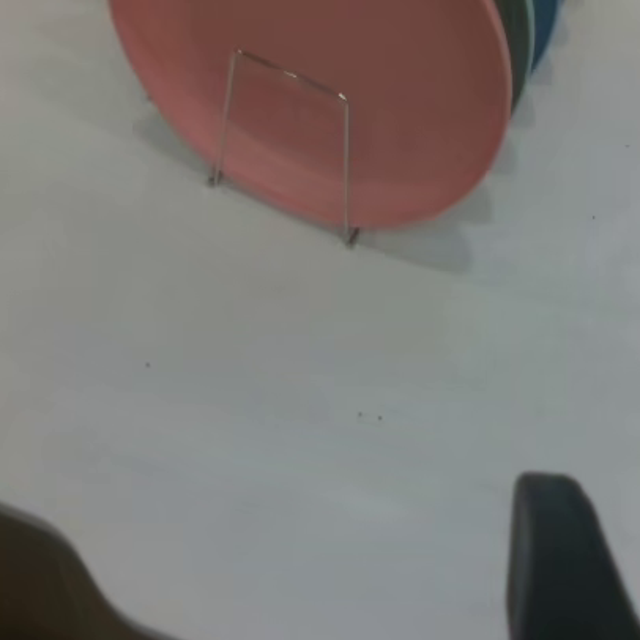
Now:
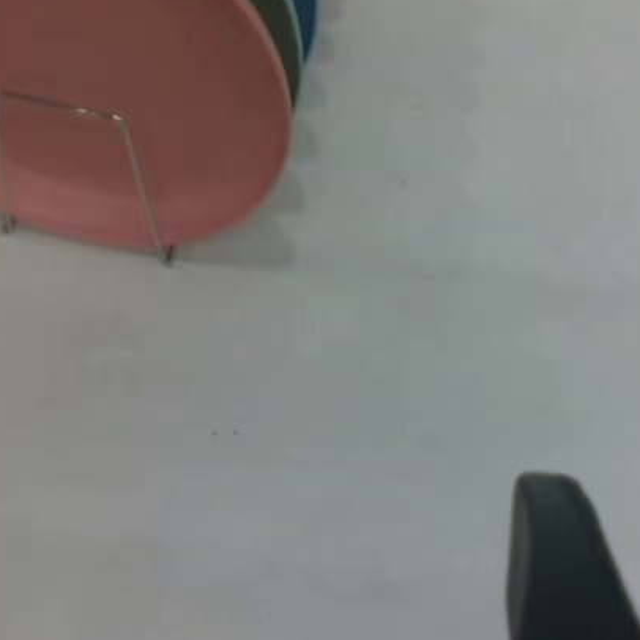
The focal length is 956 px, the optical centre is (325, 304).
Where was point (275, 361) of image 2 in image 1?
[431, 360]
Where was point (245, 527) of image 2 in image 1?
[370, 507]
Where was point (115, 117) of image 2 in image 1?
[341, 96]
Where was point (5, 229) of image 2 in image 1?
[211, 182]
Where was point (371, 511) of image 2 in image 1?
[494, 525]
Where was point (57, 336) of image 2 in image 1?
[236, 289]
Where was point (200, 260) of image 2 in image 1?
[381, 249]
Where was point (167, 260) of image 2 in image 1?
[350, 243]
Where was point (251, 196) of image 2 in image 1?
[446, 197]
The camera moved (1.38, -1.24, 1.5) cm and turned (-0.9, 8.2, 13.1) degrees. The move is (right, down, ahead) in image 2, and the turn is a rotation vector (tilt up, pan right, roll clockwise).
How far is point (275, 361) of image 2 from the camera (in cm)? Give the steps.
Match in image 1: (431, 360)
Lens distortion: small
Without the rotation = (431, 360) rotated by (0.9, -8.2, -13.1) degrees = (303, 335)
Disparity in x = 303 - 275 = 28 px
Pixels from centre = 303 - 325 = -22 px
Depth = (focal length × move right - pixels from centre × move ahead) / disparity = (956 × 1.38 - (-22) × 1.5) / 28 = (1319.28 - (-33)) / 28 = 1352.28 / 28 = 48.3 cm
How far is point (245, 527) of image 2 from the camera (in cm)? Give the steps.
Match in image 1: (370, 507)
Lens distortion: small
Without the rotation = (370, 507) rotated by (0.9, -8.2, -13.1) degrees = (277, 492)
Disparity in y = 492 - 527 = -35 px
Pixels from centre = 492 - 304 = 188 px
Depth = (focal length × move down - pixels from centre × move ahead) / disparity = (956 × (-1.24) - 188 × 1.5) / (-35) = (-1185.44 - 282) / (-35) = -1467.44 / (-35) = 41.9 cm
